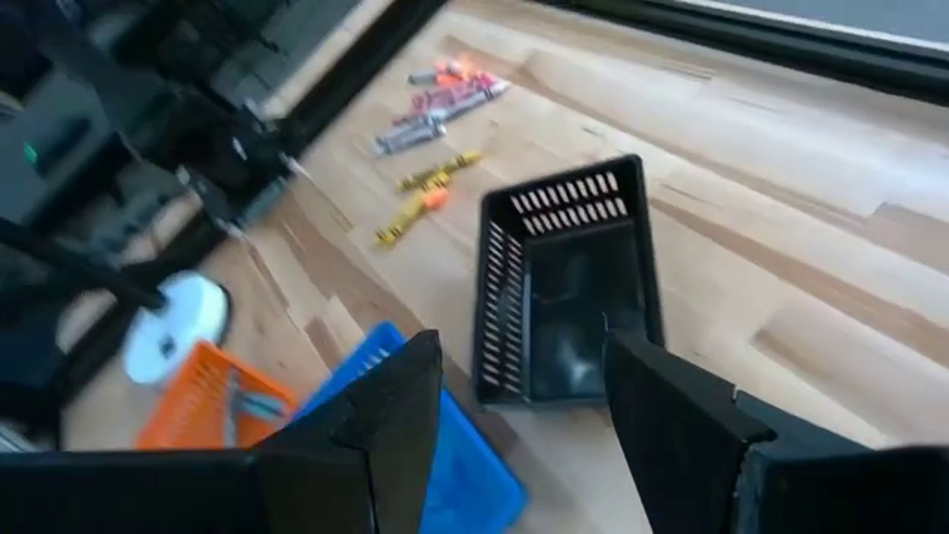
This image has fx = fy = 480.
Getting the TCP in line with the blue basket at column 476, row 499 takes 15 millimeters left and 189 millimeters down.
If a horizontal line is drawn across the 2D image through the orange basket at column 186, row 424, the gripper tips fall above it.
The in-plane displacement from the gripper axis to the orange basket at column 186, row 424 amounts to 274 millimeters left and 223 millimeters down.
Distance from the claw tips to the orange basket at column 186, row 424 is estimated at 431 millimeters.
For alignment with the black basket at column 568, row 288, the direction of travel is right.
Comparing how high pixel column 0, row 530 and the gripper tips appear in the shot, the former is lower.
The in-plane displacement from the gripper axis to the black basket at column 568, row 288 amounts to 49 millimeters right and 79 millimeters down.
